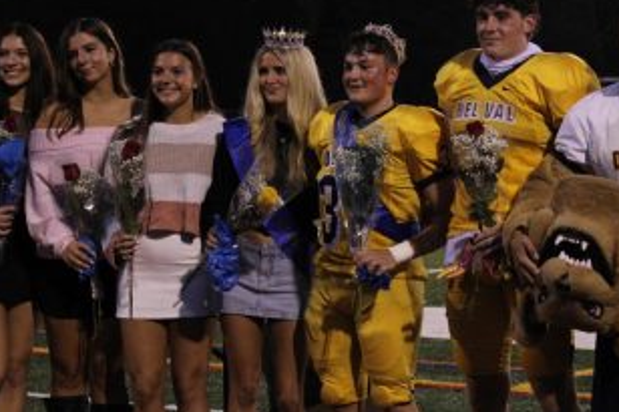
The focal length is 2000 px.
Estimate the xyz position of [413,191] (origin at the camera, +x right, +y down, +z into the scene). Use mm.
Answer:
(366, -50, 7061)

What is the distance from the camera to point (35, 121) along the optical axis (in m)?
7.89

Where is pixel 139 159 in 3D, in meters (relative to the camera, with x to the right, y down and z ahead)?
(-0.63, -0.17, 7.48)

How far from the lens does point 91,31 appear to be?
7.78 meters

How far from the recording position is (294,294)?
7392mm

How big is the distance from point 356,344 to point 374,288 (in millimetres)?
329

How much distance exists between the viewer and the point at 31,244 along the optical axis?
310 inches

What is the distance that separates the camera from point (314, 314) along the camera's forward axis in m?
7.21

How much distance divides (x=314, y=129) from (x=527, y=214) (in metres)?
1.16

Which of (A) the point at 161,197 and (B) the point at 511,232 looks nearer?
(B) the point at 511,232

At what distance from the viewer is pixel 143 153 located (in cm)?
751

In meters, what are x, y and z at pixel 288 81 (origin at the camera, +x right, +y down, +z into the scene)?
(-0.08, -0.46, 7.36)

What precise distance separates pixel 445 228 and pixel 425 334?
258 inches

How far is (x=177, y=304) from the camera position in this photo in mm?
7482

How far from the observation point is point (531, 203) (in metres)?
6.43

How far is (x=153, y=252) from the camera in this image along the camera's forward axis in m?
7.48

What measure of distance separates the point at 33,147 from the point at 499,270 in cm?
208

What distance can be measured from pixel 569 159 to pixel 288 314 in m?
1.38

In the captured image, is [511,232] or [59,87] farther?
[59,87]

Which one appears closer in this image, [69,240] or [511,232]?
[511,232]

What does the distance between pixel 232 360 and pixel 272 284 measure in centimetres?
36
